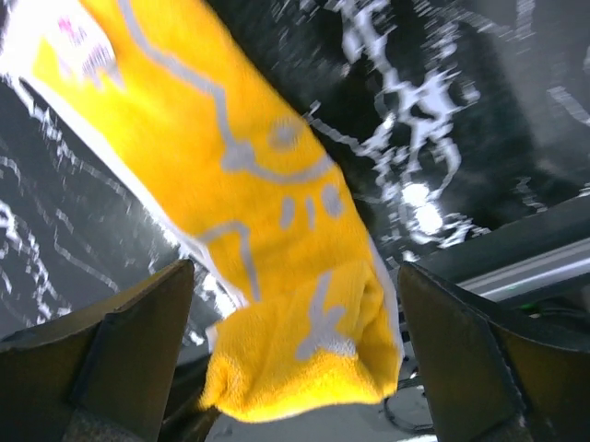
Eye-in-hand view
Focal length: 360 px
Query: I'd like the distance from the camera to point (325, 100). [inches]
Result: 8.4 in
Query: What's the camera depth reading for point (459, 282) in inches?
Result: 9.9 in
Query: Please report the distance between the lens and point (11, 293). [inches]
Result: 12.6 in
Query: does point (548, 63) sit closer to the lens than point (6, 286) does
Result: Yes
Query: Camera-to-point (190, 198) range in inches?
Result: 9.0 in
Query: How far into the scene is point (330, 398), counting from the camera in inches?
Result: 5.9 in
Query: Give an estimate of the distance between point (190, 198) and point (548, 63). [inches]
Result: 8.5 in
